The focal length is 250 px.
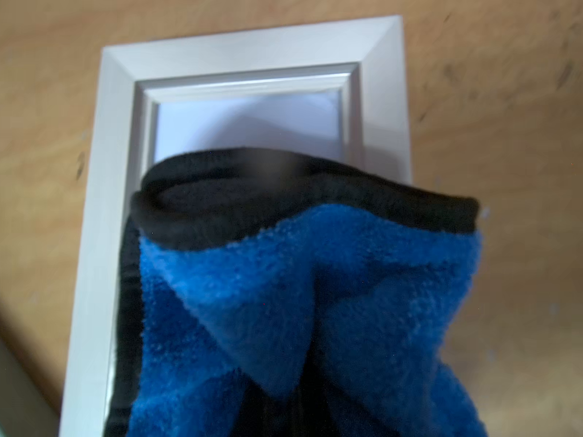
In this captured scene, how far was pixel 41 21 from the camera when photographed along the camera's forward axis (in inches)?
5.69

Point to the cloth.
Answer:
[297,303]

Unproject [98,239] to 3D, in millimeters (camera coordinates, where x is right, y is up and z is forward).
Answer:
(-100, -10, 117)

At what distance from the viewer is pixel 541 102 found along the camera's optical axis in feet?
0.394

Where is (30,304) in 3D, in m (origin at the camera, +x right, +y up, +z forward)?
(-0.143, -0.044, 0.120)

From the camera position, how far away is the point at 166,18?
13.7 cm

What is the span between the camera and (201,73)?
0.125m

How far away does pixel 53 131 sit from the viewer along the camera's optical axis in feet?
0.438

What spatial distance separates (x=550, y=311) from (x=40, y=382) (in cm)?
23.7

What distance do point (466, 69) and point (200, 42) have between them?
133mm

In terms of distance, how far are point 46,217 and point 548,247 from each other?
24.6 cm

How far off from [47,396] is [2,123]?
15.4 cm

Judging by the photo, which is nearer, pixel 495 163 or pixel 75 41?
pixel 495 163

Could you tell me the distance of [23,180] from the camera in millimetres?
131

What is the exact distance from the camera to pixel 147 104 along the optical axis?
0.422ft

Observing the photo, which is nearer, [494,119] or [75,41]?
[494,119]

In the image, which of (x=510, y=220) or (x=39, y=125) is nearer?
(x=510, y=220)

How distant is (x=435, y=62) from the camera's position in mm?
125
